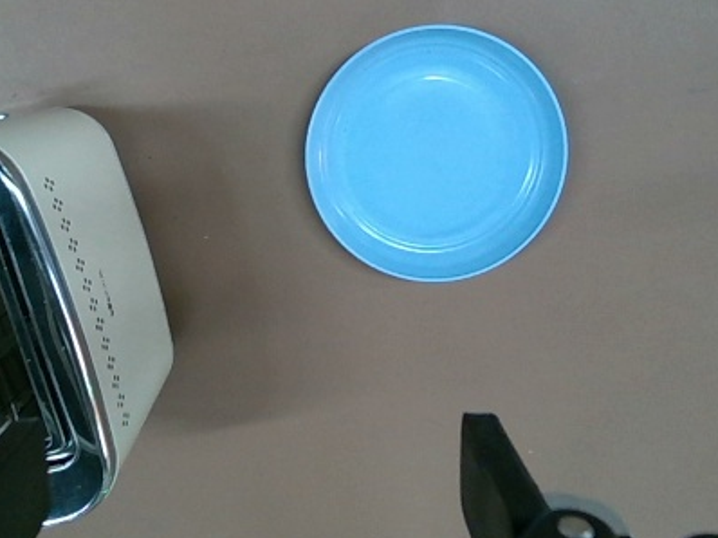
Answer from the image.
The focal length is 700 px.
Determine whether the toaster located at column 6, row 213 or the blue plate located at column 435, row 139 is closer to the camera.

the toaster

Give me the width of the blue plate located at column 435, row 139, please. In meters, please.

roughly 0.201m

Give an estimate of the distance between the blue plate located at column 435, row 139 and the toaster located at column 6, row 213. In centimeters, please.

roughly 31.6cm

